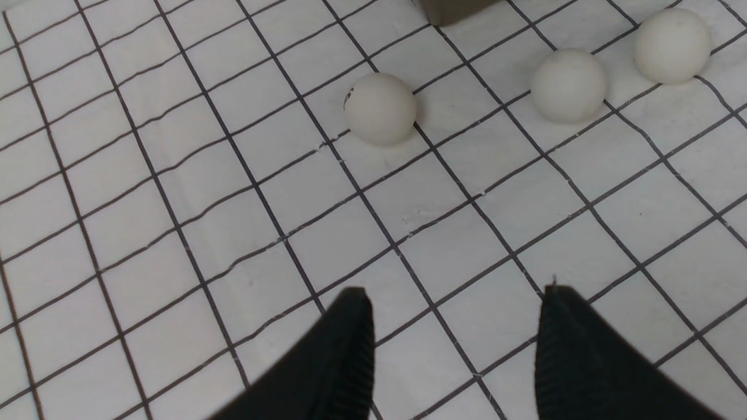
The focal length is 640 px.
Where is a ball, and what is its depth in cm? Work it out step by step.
Pixel: (379, 103)
Edge pixels: (347, 92), (412, 125)
Apparent size = sqrt((412 - 347)**2 + (125 - 92)**2) = 73 px
Physical size ~ 3.9 cm
Depth = focal length * physical size / apparent size = 640 * 3.9 / 73 = 34.2 cm
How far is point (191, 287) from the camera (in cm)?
33.6
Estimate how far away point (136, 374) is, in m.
0.318
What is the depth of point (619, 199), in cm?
33.3
